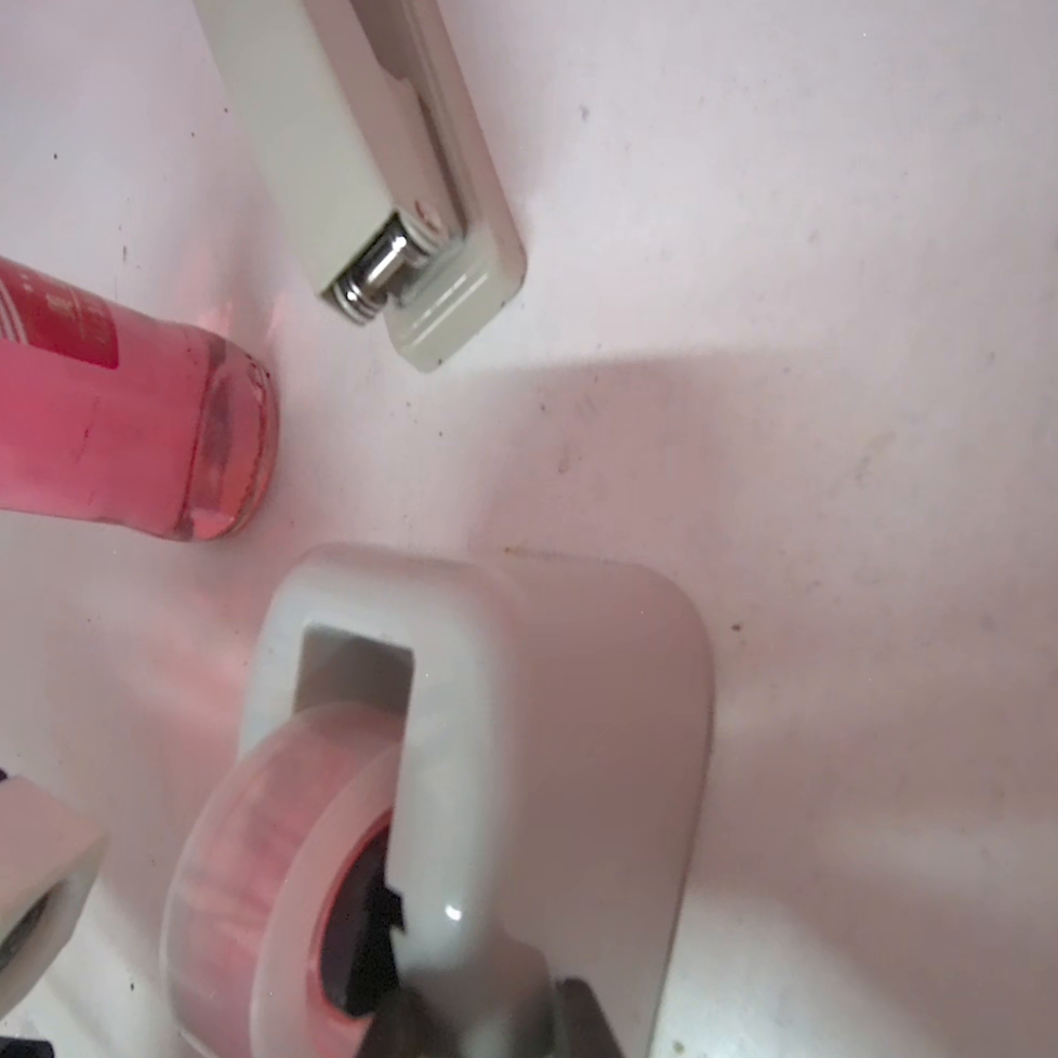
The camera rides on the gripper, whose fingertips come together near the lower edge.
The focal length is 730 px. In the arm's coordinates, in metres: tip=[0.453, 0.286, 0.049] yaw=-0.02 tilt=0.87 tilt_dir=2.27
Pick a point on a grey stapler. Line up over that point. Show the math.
Grey stapler: at (379, 176)
Where the gripper would land: (502, 1024)
Offset right in the picture ≈ -0.027 m
Offset up in the picture ≈ 0.125 m
Picture right, in the arm's axes = (cos(yaw), sin(yaw)) = (cos(-0.02), sin(-0.02)) = (1.000, -0.020)
Picture up, in the arm's axes = (-sin(yaw), cos(yaw)) = (0.020, 1.000)
Move = offset right × picture right + offset up × picture up = -0.027 × (1.000, -0.020) + 0.125 × (0.020, 1.000) = (-0.025, 0.126) m
Goal = tip + move = (0.453, 0.286) + (-0.025, 0.126) = (0.428, 0.412) m
Length of the move = √((-0.025)² + 0.126²) = 0.128 m
Lined up before the move (within 0.02 m)? 0.128 ≥ 0.02, so no
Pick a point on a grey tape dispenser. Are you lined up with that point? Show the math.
Grey tape dispenser: at (568, 724)
Where the gripper would land: (502, 1024)
Offset right in the picture ≈ 0.010 m
Offset up in the picture ≈ 0.036 m
Picture right, in the arm's axes = (cos(yaw), sin(yaw)) = (cos(-0.02), sin(-0.02)) = (1.000, -0.020)
Picture up, in the arm's axes = (-sin(yaw), cos(yaw)) = (0.020, 1.000)
Move = offset right × picture right + offset up × picture up = 0.010 × (1.000, -0.020) + 0.036 × (0.020, 1.000) = (0.011, 0.036) m
Goal = tip + move = (0.453, 0.286) + (0.011, 0.036) = (0.464, 0.322) m
Length of the move = √(0.011² + 0.036²) = 0.038 m
Lined up (within 0.02 m)? 0.038 ≥ 0.02, so no
